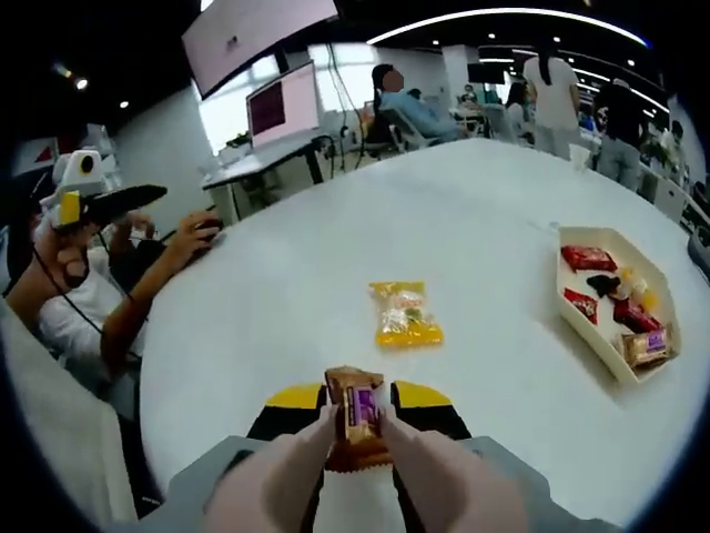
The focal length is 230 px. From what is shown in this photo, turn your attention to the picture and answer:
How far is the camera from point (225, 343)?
212mm

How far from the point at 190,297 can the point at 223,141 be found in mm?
4244

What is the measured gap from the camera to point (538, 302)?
0.173 metres

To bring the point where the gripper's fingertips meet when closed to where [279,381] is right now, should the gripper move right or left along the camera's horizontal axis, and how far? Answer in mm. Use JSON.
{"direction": "left", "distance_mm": 78}

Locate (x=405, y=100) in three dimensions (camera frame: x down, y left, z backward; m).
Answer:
(-1.254, -0.333, -1.322)

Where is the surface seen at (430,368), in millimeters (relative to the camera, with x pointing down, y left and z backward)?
(69, -53, -159)

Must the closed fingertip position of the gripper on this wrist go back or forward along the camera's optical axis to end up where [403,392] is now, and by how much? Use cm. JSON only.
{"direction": "back", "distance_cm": 3.5}

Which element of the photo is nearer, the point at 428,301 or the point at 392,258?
the point at 428,301

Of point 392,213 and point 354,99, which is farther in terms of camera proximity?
point 354,99

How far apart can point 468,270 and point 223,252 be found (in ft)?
1.290

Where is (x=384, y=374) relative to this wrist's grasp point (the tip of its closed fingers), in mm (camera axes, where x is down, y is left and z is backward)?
(18, -7, -35)

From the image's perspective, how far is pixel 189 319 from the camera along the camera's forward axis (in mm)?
255

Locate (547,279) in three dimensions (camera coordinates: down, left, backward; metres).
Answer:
(0.004, -0.198, -0.189)

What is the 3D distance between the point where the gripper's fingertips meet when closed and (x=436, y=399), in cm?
4.7

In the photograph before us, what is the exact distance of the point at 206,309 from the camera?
0.263 meters

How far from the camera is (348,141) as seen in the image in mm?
2799

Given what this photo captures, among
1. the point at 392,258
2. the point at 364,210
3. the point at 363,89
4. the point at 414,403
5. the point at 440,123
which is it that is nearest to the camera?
the point at 414,403

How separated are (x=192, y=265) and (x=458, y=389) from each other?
46.8 centimetres

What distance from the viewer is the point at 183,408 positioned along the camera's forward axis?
0.509 ft

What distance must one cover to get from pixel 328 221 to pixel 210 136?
429.0 cm

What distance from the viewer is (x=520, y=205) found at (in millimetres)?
304

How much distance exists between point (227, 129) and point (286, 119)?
383.9cm

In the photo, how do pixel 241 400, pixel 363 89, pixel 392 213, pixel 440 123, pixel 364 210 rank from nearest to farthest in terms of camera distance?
pixel 241 400 < pixel 392 213 < pixel 364 210 < pixel 440 123 < pixel 363 89

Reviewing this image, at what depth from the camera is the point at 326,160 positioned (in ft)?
11.844

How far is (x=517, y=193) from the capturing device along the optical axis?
337mm

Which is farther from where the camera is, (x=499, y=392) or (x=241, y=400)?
(x=241, y=400)

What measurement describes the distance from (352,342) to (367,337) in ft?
0.045
